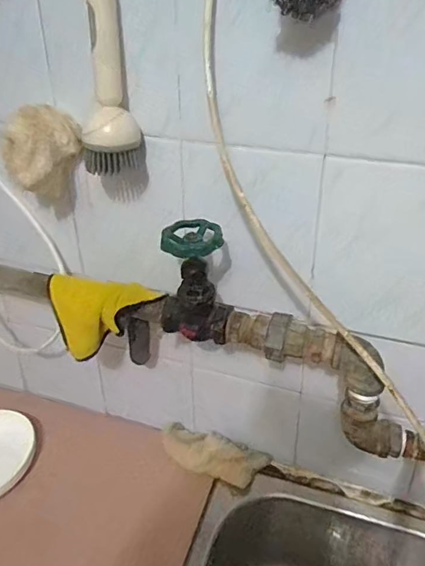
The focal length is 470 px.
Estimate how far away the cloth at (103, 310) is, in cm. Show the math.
Edge pixels: (48, 296), (165, 296)
Physical span ~ 13.6 cm
Apparent span = 165 - 48 = 117 px
Depth = focal length * physical span / apparent span = 470 * 13.6 / 117 = 54.6 cm
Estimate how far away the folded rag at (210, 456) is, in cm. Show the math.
Edge pixels: (163, 427), (267, 466)
Physical span ~ 15.8 cm
Apparent span = sqrt((267 - 163)**2 + (466 - 427)**2) = 111 px
Depth = focal length * physical span / apparent span = 470 * 15.8 / 111 = 66.9 cm
